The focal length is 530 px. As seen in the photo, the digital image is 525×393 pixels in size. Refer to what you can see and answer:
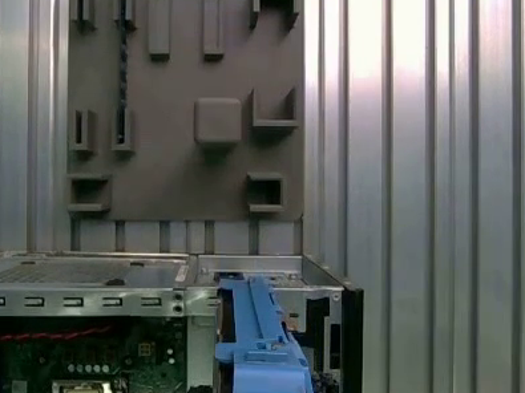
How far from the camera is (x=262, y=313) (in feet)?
0.627

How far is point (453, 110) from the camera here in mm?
483

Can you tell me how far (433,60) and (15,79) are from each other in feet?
1.230

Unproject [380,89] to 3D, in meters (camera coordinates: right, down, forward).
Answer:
(0.105, -0.096, 0.478)

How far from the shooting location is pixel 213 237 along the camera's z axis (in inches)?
18.36

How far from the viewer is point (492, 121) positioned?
486 millimetres

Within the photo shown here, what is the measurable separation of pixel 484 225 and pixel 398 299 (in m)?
0.103

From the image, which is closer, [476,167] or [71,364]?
[71,364]

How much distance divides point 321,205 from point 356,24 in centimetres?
16.6

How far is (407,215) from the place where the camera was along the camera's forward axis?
480mm

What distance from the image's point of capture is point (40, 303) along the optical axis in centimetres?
28.9

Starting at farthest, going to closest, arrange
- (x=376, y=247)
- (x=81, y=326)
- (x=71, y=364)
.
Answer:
(x=376, y=247)
(x=71, y=364)
(x=81, y=326)

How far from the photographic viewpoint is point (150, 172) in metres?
0.451

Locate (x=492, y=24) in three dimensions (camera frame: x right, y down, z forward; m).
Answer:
(0.208, -0.156, 0.486)

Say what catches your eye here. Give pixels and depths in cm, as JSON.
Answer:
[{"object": "blue plastic rail", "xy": [262, 365], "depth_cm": 13.0}]

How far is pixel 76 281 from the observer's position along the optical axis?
0.315 metres

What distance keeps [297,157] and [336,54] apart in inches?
3.89
